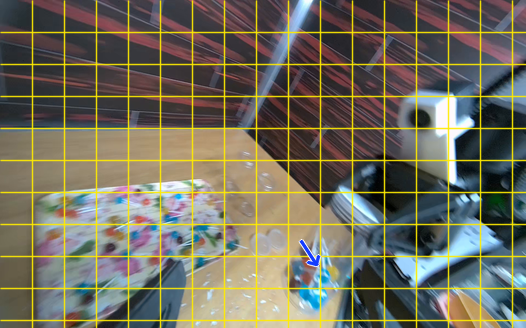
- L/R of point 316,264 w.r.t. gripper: Right.
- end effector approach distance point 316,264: 63 mm.
